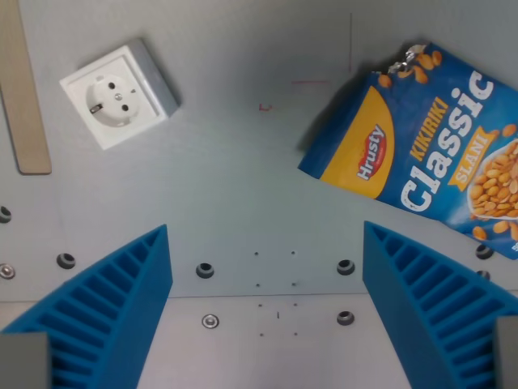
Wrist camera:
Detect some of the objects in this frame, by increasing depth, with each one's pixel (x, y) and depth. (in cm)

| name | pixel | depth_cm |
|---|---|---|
| white power socket | [122, 94] | 38.6 |
| blue peanut snack bag | [434, 135] | 40.0 |
| brown wooden strip | [17, 87] | 41.8 |

